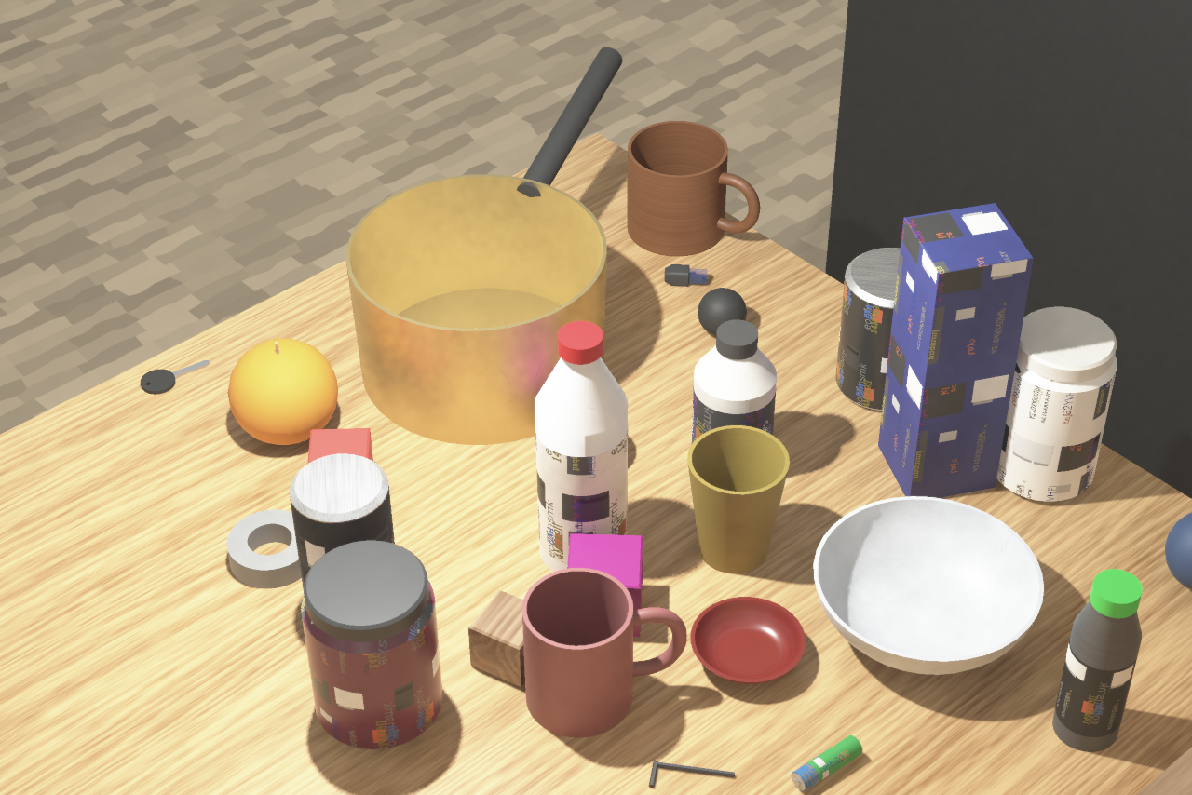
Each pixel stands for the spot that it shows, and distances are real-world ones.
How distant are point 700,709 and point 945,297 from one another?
0.33 meters

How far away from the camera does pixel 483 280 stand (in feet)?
5.60

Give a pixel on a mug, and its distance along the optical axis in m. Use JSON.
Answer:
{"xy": [590, 672], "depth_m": 1.312}

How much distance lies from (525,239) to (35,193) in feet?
5.02

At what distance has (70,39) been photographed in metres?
3.31

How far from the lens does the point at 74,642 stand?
4.655ft

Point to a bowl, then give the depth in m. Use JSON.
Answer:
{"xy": [927, 584], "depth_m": 1.450}

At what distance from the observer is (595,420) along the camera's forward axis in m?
1.37

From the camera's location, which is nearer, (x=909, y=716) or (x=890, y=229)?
(x=909, y=716)

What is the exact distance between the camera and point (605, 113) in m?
3.14

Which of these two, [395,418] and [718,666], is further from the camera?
[395,418]

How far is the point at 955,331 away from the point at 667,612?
0.29 meters

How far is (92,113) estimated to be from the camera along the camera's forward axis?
10.328 ft

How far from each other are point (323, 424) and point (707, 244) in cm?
39.2

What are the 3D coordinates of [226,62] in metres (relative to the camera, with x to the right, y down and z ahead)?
(-0.587, -0.532, 3.255)

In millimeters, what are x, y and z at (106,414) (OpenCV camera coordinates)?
(-382, 13, 1600)

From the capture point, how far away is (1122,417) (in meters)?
2.05

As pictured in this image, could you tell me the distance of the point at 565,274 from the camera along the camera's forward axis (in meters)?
1.67

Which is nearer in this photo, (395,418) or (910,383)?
(910,383)
